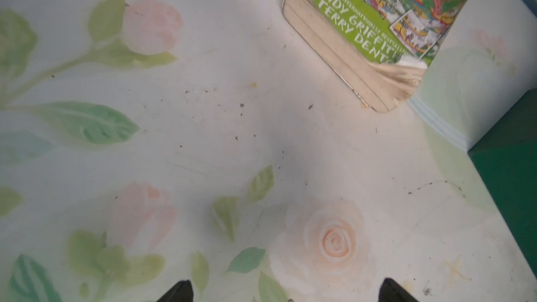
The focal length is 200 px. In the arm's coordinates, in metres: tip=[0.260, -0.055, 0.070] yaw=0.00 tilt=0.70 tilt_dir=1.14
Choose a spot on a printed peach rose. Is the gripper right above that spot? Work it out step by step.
Printed peach rose: pixel (152, 20)
Spot straight below the gripper: (257, 252)
Gap right in the image ≈ -0.082 m
Gap up in the image ≈ 0.161 m
Image right, in the arm's axes = (cos(yaw), sin(yaw)) = (cos(0.00), sin(0.00)) = (1.000, 0.000)
Image up, in the arm's axes = (-sin(yaw), cos(yaw)) = (0.000, 1.000)
Move = gap right × image right + gap up × image up = -0.082 × (1.000, 0.000) + 0.161 × (0.000, 1.000) = (-0.082, 0.161) m
New position = tip + move = (0.260, -0.055) + (-0.082, 0.161) = (0.178, 0.106) m
Distance to move = √((-0.082)² + 0.161²) = 0.181 m
Lined up (within 0.02 m)? 0.181 ≥ 0.02, so no
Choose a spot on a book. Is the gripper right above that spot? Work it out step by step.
Book: pixel (375, 20)
Spot straight below the gripper: (257, 252)
Gap right in the image ≈ 0.090 m
Gap up in the image ≈ 0.177 m
Image right, in the arm's axes = (cos(yaw), sin(yaw)) = (cos(0.00), sin(0.00)) = (1.000, 0.000)
Image up, in the arm's axes = (-sin(yaw), cos(yaw)) = (0.000, 1.000)
Move = gap right × image right + gap up × image up = 0.090 × (1.000, 0.000) + 0.177 × (0.000, 1.000) = (0.090, 0.177) m
New position = tip + move = (0.260, -0.055) + (0.090, 0.177) = (0.350, 0.122) m
Distance to move = √(0.090² + 0.177²) = 0.199 m
Lined up (within 0.02 m)? 0.199 ≥ 0.02, so no
